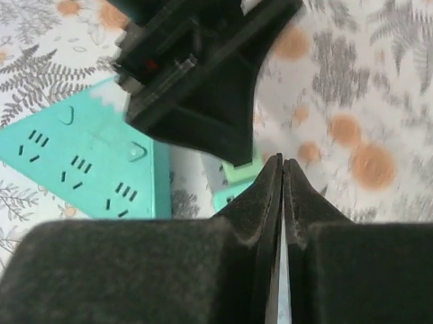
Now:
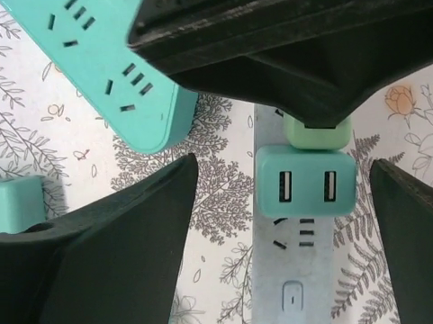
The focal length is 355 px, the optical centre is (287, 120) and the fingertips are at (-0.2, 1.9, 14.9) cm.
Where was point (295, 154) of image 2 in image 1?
[234, 186]
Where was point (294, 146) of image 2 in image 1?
[232, 182]
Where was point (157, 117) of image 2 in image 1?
[144, 211]
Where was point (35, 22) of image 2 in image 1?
[53, 181]
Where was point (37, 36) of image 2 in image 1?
[55, 189]
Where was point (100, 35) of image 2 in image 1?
[96, 172]
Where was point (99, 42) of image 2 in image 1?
[96, 177]
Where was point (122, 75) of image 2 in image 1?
[115, 192]
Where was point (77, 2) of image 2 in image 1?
[79, 158]
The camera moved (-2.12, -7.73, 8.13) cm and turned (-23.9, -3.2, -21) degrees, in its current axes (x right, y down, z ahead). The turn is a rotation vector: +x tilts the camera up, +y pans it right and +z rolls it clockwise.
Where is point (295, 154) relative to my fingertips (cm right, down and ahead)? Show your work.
Same point in image 1: (234, 186)
Lens distortion: small
Corrected for the turn = (234, 186) rotated by (23.9, 3.2, 21) degrees = (260, 19)
Parallax in y = 19 - 154 = -135 px
Pixels from centre = 19 - 120 = -101 px
Depth = (focal length * move down - pixels from centre * move ahead) / parallax = (355 * (-7.73) - (-101) * 8.13) / (-135) = (-2744.15 - (-821.13)) / (-135) = -1923.02 / (-135) = 14.2 cm
Right of the camera = (x - centre x) * depth / focal length = (295 - 287) * 14.2 / 355 = 0.3 cm
Down from the camera = (y - centre y) * depth / focal length = (154 - 120) * 14.2 / 355 = 1.4 cm
From the fingertips = (right, down, depth) - fingertips = (0.3, 1.4, 14.2) - (-0.2, 1.9, 14.9) = (0.5, -0.5, -0.7) cm
Between the fingers? yes
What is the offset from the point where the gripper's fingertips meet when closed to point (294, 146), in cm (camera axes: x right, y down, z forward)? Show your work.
Same point in image 1: (232, 182)
Lens distortion: small
Corrected for the turn = (232, 182) rotated by (23.9, 3.2, 21) degrees = (260, 14)
Parallax in y = 14 - 146 = -132 px
Pixels from centre = 14 - 120 = -106 px
Depth = (focal length * move down - pixels from centre * move ahead) / parallax = (355 * (-7.73) - (-106) * 8.13) / (-132) = (-2744.15 - (-861.78)) / (-132) = -1882.37 / (-132) = 14.3 cm
Right of the camera = (x - centre x) * depth / focal length = (294 - 287) * 14.3 / 355 = 0.3 cm
Down from the camera = (y - centre y) * depth / focal length = (146 - 120) * 14.3 / 355 = 1.0 cm
From the fingertips = (right, down, depth) - fingertips = (0.3, 1.0, 14.3) - (-0.2, 1.9, 14.9) = (0.5, -0.9, -0.6) cm
Between the fingers? maybe
